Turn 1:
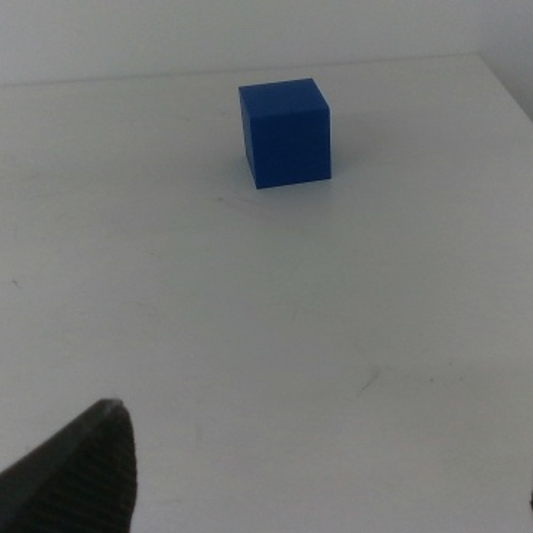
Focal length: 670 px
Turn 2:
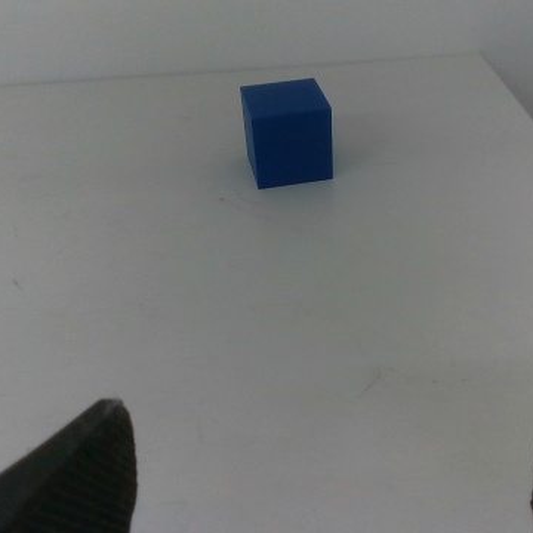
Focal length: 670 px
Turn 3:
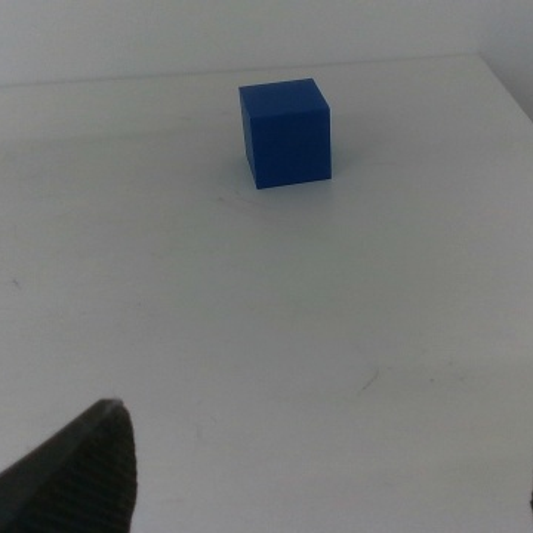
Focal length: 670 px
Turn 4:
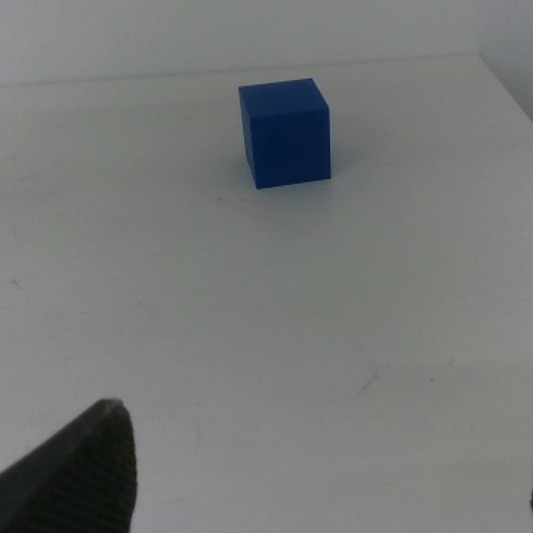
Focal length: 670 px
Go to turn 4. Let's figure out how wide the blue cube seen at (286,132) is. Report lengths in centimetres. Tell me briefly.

It's about 5.4 cm across.

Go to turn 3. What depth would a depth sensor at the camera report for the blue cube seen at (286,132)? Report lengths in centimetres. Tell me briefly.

42.5 cm from the camera.

